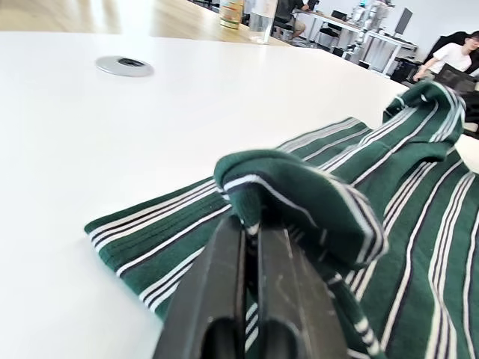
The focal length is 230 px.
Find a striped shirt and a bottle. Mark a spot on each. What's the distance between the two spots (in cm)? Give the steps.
Striped shirt: at (406, 190), depth ≈ 20.3 cm
Bottle: at (262, 18), depth ≈ 56.7 cm
Offset in the image plane ≈ 44.9 cm
Depth offset = 56.7 - 20.3 = 36.4 cm
Total distance = √(offset in the image plane² + depth offset²) = √(44.9² + 36.4²) = 57.8 cm
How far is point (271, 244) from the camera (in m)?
0.068
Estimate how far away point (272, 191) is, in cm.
7.6
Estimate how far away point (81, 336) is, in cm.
9.0
